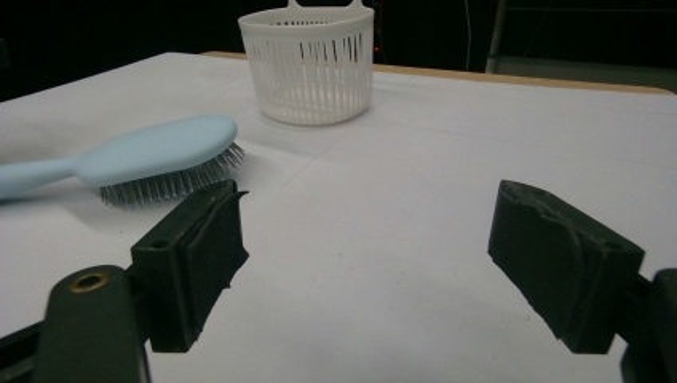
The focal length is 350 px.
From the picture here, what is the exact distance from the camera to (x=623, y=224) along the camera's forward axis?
20.0 cm

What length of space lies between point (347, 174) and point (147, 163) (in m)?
0.138

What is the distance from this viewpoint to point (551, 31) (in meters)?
1.431

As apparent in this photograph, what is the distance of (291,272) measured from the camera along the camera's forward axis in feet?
0.624

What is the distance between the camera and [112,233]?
22.9 centimetres

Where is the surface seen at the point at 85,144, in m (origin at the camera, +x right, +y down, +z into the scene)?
(-0.258, -0.048, 0.352)

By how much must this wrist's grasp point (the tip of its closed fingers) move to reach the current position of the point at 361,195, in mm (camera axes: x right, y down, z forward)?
(8, -3, 131)

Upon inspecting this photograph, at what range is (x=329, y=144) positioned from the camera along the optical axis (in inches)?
12.20

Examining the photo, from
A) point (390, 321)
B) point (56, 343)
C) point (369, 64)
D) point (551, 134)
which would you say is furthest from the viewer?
point (369, 64)

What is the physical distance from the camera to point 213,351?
0.155 meters

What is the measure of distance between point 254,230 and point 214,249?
0.470 ft

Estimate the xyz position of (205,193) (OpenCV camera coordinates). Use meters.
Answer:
(-0.034, 0.001, 0.089)

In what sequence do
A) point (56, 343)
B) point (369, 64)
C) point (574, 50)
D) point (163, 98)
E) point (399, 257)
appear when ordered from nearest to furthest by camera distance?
point (56, 343) → point (399, 257) → point (369, 64) → point (163, 98) → point (574, 50)

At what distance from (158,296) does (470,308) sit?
141 millimetres

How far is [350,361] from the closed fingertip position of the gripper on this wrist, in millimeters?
74

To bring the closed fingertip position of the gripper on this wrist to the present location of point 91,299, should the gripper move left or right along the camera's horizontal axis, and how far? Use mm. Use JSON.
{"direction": "left", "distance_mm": 50}

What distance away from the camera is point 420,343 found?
0.151m

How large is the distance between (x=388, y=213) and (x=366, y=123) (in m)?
0.141

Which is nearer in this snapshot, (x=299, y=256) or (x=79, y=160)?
(x=299, y=256)

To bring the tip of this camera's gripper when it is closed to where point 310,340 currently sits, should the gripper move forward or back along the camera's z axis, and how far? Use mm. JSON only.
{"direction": "forward", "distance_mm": 44}

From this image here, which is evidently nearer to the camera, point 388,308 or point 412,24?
point 388,308

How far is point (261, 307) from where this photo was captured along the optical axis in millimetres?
173

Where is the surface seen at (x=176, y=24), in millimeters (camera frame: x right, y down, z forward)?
(-667, -689, 1426)

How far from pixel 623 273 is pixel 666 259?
0.538 feet

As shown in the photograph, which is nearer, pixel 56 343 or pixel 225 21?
pixel 56 343

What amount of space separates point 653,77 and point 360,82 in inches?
62.78

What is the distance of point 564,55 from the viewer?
4.788ft
